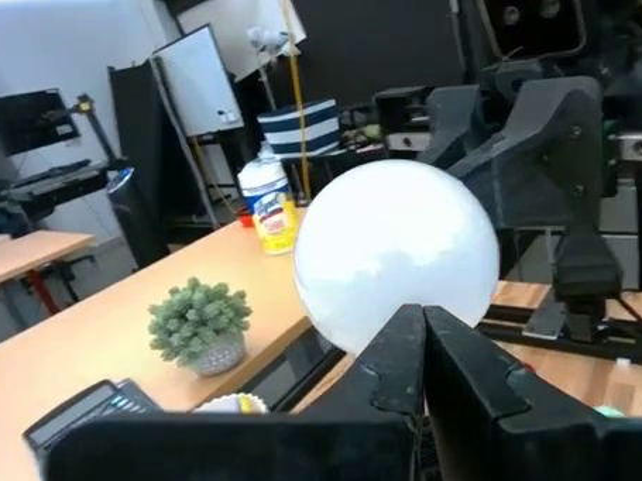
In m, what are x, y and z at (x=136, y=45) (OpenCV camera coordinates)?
(-1.652, -1.758, 4.319)

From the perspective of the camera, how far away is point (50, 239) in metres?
2.417

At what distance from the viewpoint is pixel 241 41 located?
3843 millimetres

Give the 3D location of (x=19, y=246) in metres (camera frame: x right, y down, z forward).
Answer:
(-1.525, 0.030, 2.481)

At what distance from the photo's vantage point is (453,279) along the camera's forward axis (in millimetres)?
119

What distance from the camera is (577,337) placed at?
606mm

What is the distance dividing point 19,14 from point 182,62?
4.248ft

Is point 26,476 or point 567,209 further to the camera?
point 26,476

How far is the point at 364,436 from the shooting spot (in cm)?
3.4

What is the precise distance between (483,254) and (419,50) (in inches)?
136.57

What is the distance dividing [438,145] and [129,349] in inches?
34.24

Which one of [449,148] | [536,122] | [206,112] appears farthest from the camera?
[206,112]

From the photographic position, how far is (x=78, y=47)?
4.051 meters

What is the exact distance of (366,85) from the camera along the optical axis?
3516 mm

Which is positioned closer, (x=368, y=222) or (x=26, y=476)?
(x=368, y=222)

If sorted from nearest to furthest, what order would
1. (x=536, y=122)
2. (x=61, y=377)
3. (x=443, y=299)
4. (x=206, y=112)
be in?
1. (x=443, y=299)
2. (x=536, y=122)
3. (x=61, y=377)
4. (x=206, y=112)

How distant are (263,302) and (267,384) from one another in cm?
19.4

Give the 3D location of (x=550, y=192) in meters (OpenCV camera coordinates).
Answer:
(0.089, -0.019, 0.168)

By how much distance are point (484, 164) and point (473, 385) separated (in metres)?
0.109

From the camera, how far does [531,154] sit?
6.31 inches

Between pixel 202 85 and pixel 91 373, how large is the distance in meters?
3.287

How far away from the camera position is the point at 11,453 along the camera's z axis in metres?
0.701

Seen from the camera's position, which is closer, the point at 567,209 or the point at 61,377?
the point at 567,209
